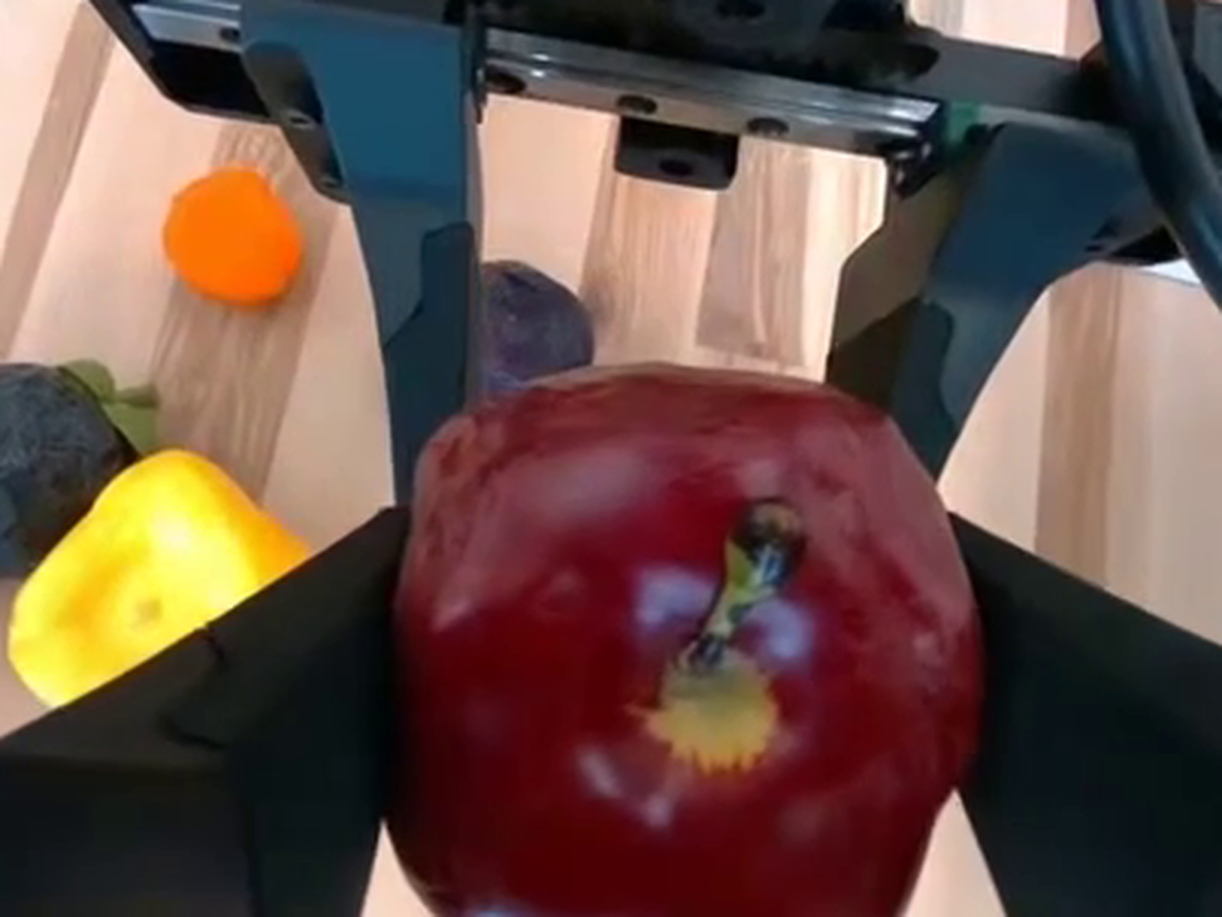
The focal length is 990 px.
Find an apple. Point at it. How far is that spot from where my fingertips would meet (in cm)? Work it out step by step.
Where the fingertips would meet: pixel (669, 552), depth ≈ 10.9 cm
Apple: pixel (688, 634), depth ≈ 7.4 cm
Ahead = object depth - fingertip depth = 7.4 - 10.9 = -3.5 cm
Right of the fingertips ≈ -0.2 cm
Down from the fingertips ≈ 0.0 cm
Distance = √(ahead² + right² + down²) = √((-3.5)² + (-0.2)² + 0.0²) = 3.5 cm
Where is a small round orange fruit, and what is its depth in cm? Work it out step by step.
Pixel: (231, 237)
Opposite edges: (193, 182), (270, 297)
Span in the image = √((270 - 193)² + (297 - 182)²) = 138 px
Physical span ≈ 4.1 cm
Depth = focal length · physical span / span in the image = 990 · 4.1 / 138 = 29.4 cm
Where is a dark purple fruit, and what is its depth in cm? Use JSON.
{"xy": [533, 313], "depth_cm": 29.6}
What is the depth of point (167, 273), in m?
0.32
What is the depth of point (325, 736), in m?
0.07
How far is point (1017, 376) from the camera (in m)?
0.35
